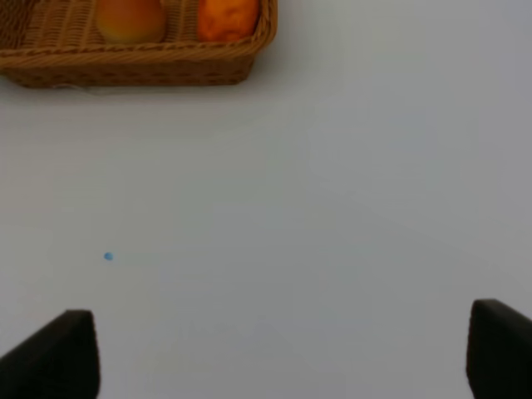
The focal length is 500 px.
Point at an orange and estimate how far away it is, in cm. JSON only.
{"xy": [226, 18], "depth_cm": 44.4}
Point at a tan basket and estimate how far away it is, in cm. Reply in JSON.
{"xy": [125, 70], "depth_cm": 45.6}
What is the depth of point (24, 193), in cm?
43.7
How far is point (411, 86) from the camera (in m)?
0.489
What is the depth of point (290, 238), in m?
0.406
